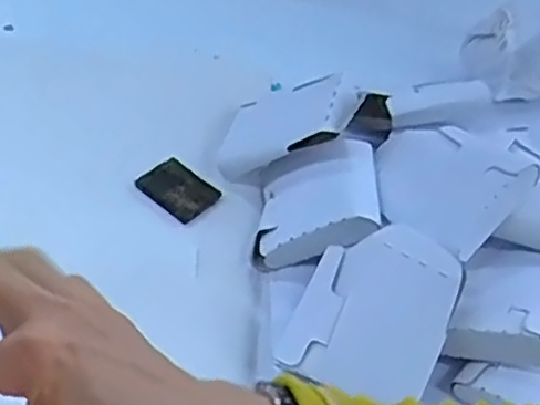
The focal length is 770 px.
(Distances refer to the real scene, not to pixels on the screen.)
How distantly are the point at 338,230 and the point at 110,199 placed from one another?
0.713 feet

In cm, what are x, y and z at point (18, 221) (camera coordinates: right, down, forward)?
(-22.2, 1.7, 67.7)

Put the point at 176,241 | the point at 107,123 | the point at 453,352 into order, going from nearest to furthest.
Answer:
the point at 453,352
the point at 176,241
the point at 107,123

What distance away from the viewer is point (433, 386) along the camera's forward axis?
0.63 meters

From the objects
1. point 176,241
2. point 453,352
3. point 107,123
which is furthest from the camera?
point 107,123

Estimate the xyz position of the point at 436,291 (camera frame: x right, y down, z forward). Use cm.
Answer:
(13.0, 6.9, 59.8)

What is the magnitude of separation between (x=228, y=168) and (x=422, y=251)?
0.22 meters

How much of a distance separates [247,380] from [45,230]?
0.721ft

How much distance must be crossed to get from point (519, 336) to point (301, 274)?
194 millimetres

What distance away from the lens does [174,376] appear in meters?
0.31

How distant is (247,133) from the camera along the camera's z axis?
75.2 centimetres

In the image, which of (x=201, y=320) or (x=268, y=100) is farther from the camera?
(x=268, y=100)

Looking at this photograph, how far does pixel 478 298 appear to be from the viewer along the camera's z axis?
2.083ft

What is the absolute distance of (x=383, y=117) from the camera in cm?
78.0

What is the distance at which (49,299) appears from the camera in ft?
0.97

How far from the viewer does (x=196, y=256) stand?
2.258ft

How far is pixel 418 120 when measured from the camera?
0.77m

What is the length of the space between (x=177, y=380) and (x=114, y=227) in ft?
1.32

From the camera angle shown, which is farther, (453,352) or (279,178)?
(279,178)

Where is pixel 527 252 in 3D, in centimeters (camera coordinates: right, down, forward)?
(22.6, 4.4, 67.2)

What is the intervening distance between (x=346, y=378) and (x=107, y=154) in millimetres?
321

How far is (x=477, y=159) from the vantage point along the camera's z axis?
2.177 ft

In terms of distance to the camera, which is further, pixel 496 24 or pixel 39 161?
pixel 496 24
